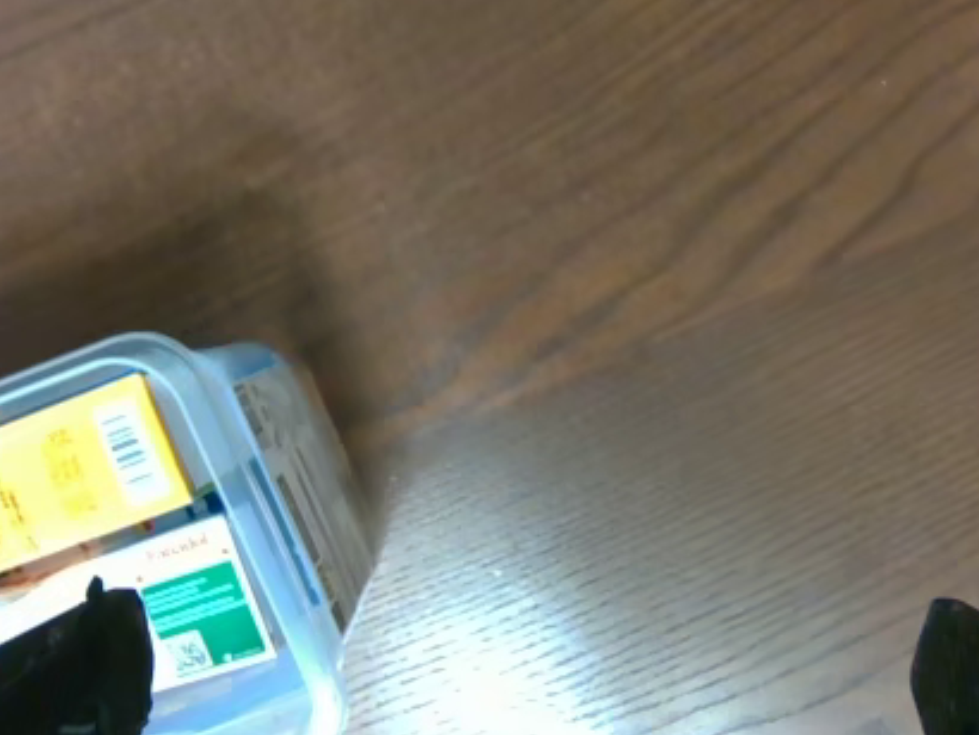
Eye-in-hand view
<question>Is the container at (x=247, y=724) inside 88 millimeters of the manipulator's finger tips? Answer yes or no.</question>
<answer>no</answer>
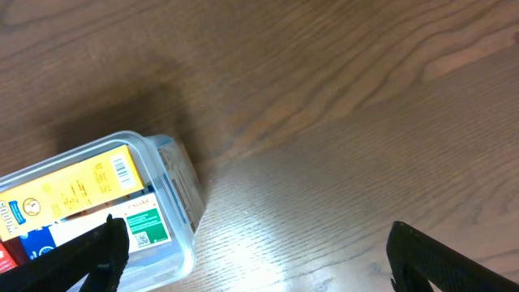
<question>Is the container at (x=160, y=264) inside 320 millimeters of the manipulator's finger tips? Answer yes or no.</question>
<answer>yes</answer>
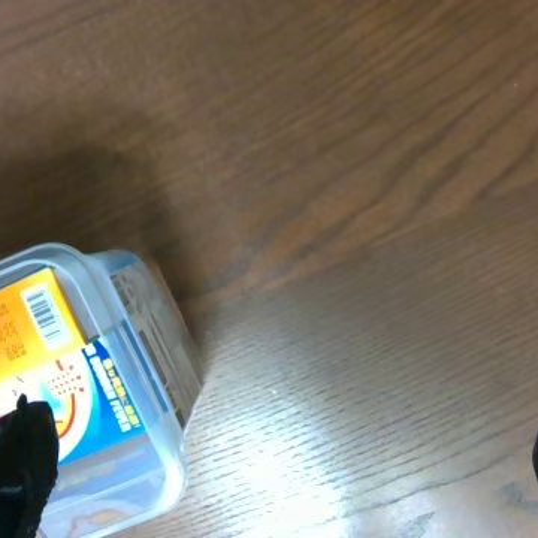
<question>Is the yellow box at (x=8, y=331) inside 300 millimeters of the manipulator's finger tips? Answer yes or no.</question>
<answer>yes</answer>
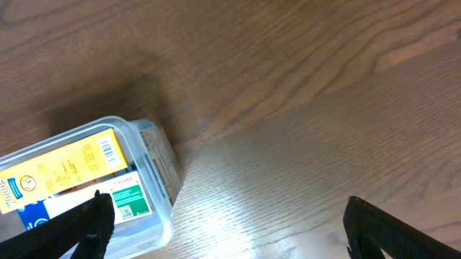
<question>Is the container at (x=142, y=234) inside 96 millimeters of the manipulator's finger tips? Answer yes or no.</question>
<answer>no</answer>
